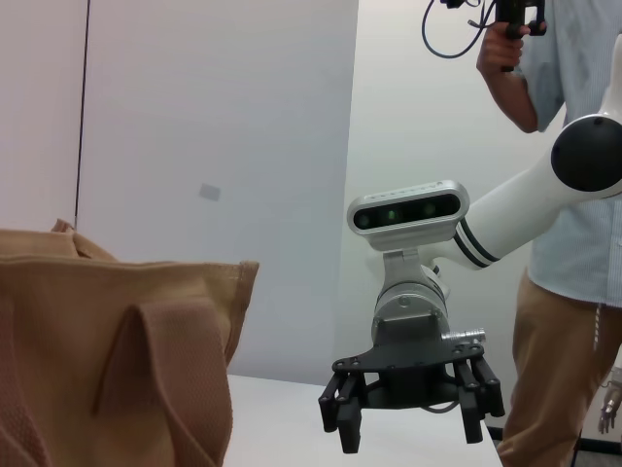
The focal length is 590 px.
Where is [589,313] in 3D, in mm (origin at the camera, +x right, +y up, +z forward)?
(493, -134, 1035)

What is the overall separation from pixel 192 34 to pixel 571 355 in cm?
84.5

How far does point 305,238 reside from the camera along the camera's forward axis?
0.92 meters

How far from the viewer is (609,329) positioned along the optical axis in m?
1.03

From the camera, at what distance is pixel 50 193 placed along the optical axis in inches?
34.34

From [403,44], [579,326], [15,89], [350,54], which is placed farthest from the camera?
[403,44]

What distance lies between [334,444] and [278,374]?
0.798 feet

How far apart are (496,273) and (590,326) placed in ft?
3.69

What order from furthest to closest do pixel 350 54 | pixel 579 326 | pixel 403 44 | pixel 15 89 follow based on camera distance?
pixel 403 44 → pixel 579 326 → pixel 350 54 → pixel 15 89

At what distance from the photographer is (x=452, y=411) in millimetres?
816

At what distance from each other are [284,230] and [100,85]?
0.37 m

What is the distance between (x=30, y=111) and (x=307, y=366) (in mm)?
545

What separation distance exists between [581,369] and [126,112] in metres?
0.89

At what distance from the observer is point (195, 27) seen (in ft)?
3.00

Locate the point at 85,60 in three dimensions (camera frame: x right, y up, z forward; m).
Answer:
(-0.346, 0.277, 0.944)

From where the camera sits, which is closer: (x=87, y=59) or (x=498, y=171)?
(x=87, y=59)

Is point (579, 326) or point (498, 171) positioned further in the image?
point (498, 171)

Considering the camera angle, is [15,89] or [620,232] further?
[620,232]

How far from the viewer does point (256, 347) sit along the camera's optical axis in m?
0.94

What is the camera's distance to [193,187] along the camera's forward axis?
93.6 cm

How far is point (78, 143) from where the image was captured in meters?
0.94

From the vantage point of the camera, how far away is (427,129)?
2000 millimetres

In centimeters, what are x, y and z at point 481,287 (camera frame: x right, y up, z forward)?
(64.2, -18.6, 215.5)
